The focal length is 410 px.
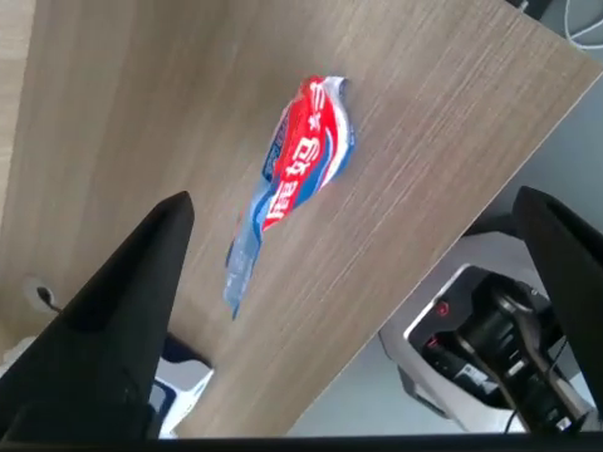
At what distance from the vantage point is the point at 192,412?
56.7cm

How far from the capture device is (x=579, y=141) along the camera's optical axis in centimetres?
95.7

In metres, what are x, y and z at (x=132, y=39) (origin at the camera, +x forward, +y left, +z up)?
(0.410, 0.168, 0.186)

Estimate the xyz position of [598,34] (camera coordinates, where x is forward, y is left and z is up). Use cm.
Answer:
(87.8, -66.9, 43.1)

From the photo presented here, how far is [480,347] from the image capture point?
1002 millimetres

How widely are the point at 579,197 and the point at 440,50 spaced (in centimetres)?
88.8

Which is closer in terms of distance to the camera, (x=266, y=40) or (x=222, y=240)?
(x=266, y=40)

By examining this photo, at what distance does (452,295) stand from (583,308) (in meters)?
0.96

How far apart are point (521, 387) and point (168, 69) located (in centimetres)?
95.6

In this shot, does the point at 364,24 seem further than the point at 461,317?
No

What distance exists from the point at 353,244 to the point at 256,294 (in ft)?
0.43

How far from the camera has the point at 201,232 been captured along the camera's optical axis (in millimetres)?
457

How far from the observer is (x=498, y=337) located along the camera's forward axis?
3.219ft

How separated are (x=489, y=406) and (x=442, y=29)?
104.7 centimetres

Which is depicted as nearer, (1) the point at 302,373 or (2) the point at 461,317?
(1) the point at 302,373

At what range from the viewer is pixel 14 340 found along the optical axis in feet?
2.20

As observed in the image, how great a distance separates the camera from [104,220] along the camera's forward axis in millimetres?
508

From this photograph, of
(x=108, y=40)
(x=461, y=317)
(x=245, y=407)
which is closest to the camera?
(x=108, y=40)

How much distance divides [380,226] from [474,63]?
157 millimetres

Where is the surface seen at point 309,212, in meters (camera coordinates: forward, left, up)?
(0.399, -0.009, 0.013)

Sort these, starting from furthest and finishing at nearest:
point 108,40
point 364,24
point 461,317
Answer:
point 461,317, point 108,40, point 364,24

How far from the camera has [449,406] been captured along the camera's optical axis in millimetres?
1087

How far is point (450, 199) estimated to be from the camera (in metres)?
0.35
